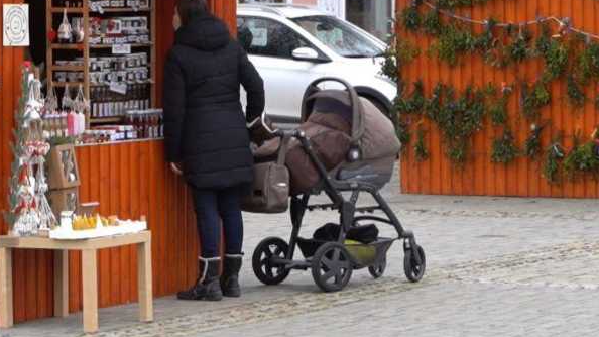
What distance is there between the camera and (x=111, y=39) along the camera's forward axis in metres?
12.6

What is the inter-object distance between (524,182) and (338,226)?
619 centimetres

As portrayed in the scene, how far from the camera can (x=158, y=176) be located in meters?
12.4

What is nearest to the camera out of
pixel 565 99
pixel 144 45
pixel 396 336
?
pixel 396 336

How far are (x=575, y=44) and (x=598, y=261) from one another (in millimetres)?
4580

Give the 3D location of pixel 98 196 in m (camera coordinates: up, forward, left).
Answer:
(-0.15, 11.91, 1.10)

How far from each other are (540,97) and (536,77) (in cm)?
23

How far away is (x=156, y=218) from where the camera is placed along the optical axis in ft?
40.9

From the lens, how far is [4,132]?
37.2 ft

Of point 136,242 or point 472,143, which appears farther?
point 472,143

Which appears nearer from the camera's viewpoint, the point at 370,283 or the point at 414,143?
the point at 370,283

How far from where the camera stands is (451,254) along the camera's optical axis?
14631 mm

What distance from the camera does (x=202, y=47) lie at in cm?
1216

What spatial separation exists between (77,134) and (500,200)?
7.60 m

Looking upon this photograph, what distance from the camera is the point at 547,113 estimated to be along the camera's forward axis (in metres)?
18.6

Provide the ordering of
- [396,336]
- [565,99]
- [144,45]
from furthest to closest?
[565,99] > [144,45] > [396,336]

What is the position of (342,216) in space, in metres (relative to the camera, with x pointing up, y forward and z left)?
(-0.28, 12.73, -0.25)

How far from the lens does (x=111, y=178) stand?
1201 cm

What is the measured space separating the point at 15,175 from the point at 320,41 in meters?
14.1

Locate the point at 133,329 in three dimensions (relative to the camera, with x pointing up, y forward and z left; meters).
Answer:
(-0.83, 11.29, 0.86)

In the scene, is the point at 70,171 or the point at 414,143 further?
the point at 414,143

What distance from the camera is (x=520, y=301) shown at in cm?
1216

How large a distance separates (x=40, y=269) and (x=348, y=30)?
14.6 meters
